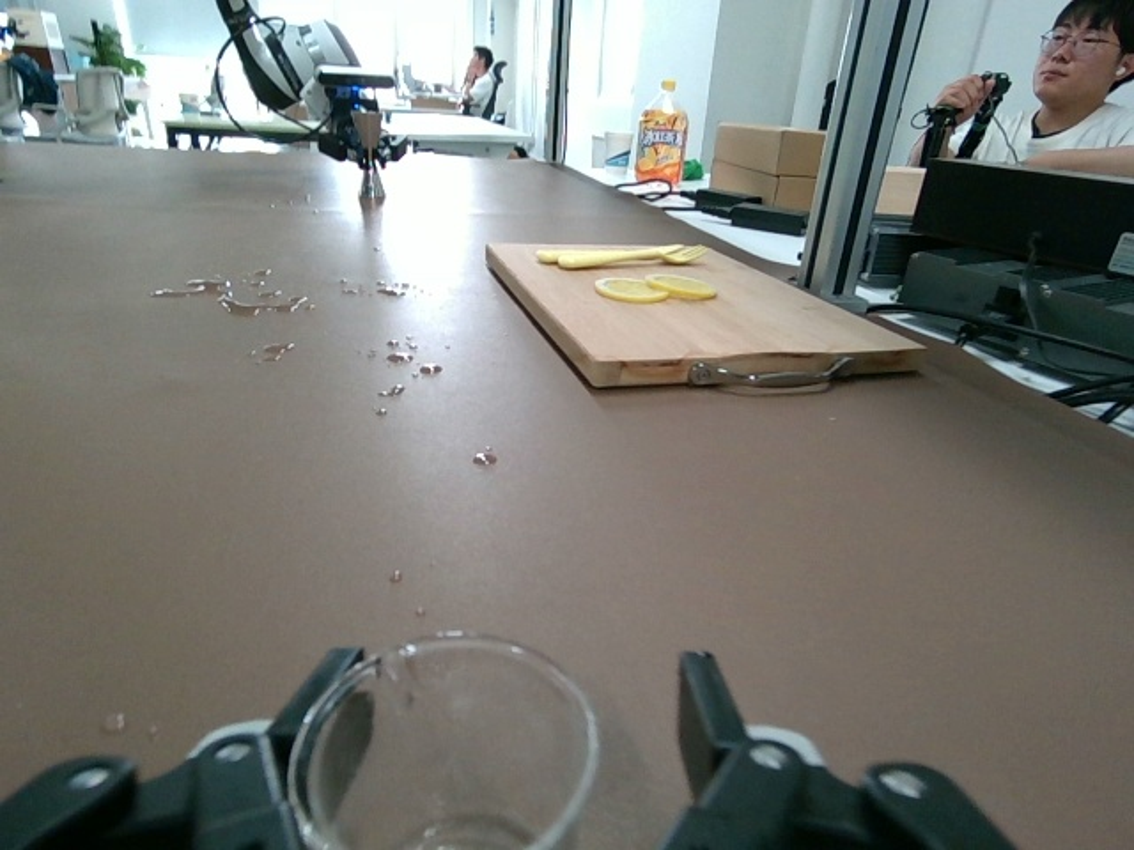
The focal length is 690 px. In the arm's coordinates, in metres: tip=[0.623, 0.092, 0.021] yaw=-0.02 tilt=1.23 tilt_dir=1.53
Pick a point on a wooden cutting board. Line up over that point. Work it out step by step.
Wooden cutting board: pixel (762, 326)
Going straight down, the gripper lands at: (526, 677)
Gap right in the picture: about 0.149 m
Gap up in the picture: about 0.339 m
Picture right, in the arm's axes = (cos(yaw), sin(yaw)) = (cos(-0.02), sin(-0.02)) = (1.000, -0.020)
Picture up, in the arm's axes = (-sin(yaw), cos(yaw)) = (0.020, 1.000)
Move = gap right * picture right + gap up * picture up = 0.149 * (1.000, -0.020) + 0.339 * (0.020, 1.000) = (0.156, 0.336) m
Goal = tip + move = (0.623, 0.092) + (0.156, 0.336) = (0.779, 0.428) m
Distance to move = sqrt(0.156^2 + 0.336^2) = 0.370 m
Lined up already (within 0.02 m)? 0.370 >= 0.02, so no
